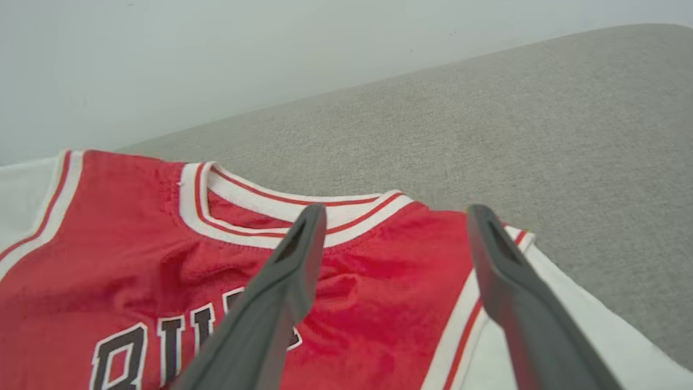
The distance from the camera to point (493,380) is 16.3cm.
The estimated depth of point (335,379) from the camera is 18.4cm.
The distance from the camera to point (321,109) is 43.6cm.
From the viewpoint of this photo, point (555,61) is 35.3cm away.
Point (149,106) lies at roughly 71.0cm from the camera.
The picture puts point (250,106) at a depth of 68.4cm.
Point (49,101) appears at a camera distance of 72.5cm.
